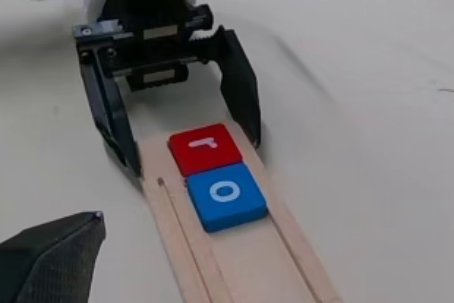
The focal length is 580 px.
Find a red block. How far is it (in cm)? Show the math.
Location: (201, 150)
Opposite edges: (174, 156), (234, 141)
Size in the image = sqrt((234 - 174)**2 + (156 - 141)**2) = 62 px
Actual size ~ 3.2 cm
Depth = focal length * actual size / size in the image = 580 * 3.2 / 62 = 29.9 cm
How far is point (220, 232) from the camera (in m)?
0.268
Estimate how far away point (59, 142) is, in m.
0.315
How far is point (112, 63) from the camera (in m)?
0.304
